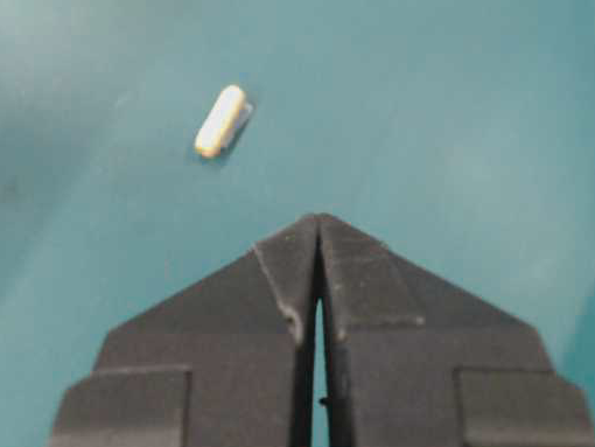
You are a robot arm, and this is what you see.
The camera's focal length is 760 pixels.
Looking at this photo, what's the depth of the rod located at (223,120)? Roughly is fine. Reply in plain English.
Seen from the camera, the rod located at (223,120) lies at a depth of 23 cm.
